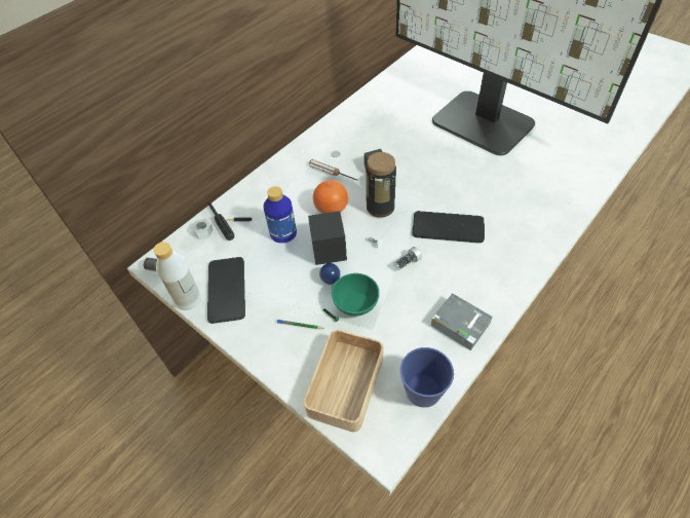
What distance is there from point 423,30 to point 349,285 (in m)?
0.678

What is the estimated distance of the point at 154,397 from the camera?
183.4 cm

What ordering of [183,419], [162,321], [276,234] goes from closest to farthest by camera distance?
[276,234], [162,321], [183,419]

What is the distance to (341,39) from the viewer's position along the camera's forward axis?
165.4 centimetres

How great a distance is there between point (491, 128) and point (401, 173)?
0.881 feet

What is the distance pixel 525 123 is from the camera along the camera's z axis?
4.358 ft

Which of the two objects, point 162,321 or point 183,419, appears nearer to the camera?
point 162,321

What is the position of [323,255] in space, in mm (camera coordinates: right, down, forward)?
(-43, -7, 1080)

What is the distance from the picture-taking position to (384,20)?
1.779 metres

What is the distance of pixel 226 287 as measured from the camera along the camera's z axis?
106.8cm

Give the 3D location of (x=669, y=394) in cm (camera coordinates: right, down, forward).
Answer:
(108.1, 44.9, 176.0)

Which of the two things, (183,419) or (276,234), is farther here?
(183,419)

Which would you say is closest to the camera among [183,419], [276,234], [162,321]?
[276,234]

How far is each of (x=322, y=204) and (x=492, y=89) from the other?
1.689 feet

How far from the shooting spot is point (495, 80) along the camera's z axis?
125.2 centimetres

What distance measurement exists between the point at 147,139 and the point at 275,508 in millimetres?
1124

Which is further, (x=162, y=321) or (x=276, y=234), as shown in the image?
(x=162, y=321)

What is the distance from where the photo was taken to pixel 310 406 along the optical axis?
0.916 metres

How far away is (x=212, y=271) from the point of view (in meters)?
1.094

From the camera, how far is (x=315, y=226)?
1.060m

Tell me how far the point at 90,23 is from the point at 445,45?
0.777 m

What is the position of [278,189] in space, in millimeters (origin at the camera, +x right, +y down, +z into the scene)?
(-133, -139, 1061)

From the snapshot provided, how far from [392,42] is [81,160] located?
1.178 metres
